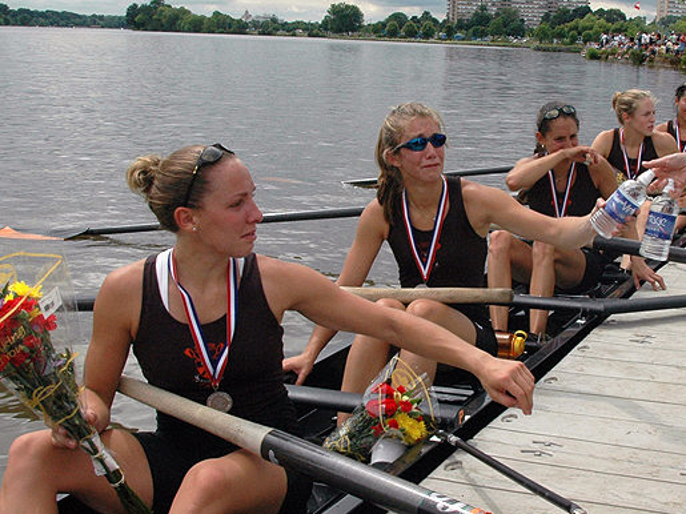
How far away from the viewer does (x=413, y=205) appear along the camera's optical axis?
16.1 ft

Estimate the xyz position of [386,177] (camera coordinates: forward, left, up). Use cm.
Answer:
(487, -23, 41)

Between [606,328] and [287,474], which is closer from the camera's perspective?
[287,474]

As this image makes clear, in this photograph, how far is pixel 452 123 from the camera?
27.1 m

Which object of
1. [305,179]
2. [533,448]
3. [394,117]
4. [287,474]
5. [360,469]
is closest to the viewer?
[360,469]

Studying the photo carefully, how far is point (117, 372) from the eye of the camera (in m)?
3.42

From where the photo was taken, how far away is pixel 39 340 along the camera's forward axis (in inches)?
116

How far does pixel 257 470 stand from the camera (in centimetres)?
303

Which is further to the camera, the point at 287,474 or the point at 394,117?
the point at 394,117

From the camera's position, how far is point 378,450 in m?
3.41

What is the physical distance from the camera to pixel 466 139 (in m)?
23.0

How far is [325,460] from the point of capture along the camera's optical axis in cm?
269

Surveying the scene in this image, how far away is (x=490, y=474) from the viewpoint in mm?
3572

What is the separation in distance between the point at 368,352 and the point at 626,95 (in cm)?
411

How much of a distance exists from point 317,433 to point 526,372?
191cm

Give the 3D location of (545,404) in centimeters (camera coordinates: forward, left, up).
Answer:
(431, -94, -68)

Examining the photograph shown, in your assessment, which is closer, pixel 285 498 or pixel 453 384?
pixel 285 498

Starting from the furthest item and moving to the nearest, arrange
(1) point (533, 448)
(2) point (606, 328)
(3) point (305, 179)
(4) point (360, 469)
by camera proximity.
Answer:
(3) point (305, 179) > (2) point (606, 328) > (1) point (533, 448) > (4) point (360, 469)

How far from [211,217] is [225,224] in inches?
2.2

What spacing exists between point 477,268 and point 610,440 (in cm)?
141

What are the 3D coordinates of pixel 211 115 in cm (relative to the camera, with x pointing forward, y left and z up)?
(2770, 372, 406)

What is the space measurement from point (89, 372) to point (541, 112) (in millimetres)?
4325

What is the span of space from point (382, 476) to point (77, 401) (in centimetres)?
102
